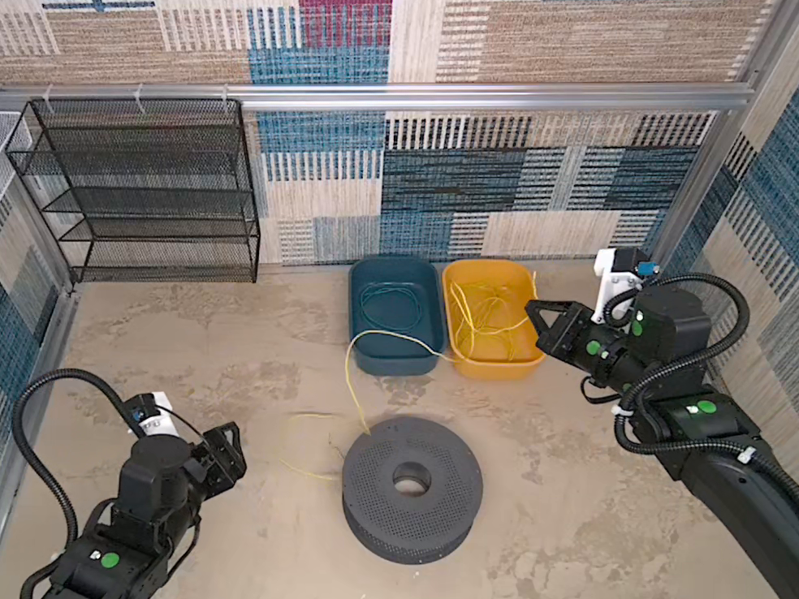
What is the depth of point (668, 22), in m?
0.919
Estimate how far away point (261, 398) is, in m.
1.045
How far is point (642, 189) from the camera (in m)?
1.160
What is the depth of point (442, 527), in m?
0.826
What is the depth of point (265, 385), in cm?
105.1
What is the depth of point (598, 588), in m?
0.847
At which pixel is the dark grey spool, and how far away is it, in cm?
(412, 487), 92.6 cm
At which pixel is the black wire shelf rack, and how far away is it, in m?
(125, 189), 1.122 m
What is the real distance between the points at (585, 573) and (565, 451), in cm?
19.0
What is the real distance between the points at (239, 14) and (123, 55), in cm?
19.2
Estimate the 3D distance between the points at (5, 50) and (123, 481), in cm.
71.9
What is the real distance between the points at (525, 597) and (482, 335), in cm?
44.6
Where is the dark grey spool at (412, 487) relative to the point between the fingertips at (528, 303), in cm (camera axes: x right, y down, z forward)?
-13.0, 27.0, 14.0
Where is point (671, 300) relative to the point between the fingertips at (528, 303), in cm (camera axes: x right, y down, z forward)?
8.0, 0.4, -19.1
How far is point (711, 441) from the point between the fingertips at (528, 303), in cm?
29.2
